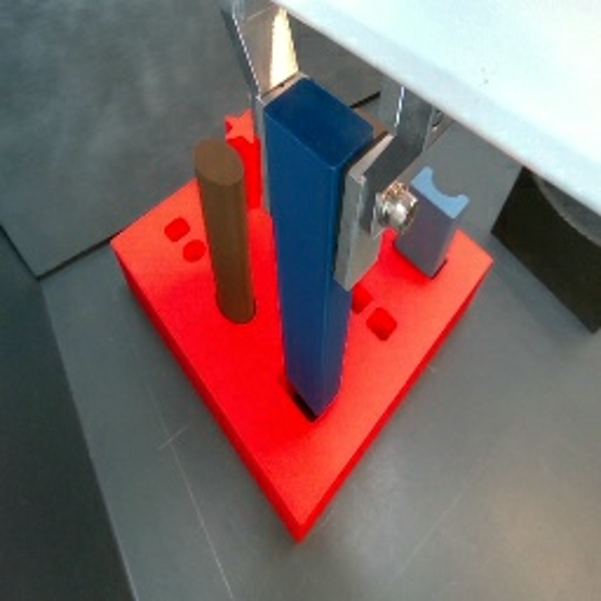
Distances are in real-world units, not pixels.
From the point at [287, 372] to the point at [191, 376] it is 0.09m.
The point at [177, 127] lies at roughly 0.38m from the camera.
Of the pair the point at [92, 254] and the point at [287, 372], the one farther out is the point at [92, 254].
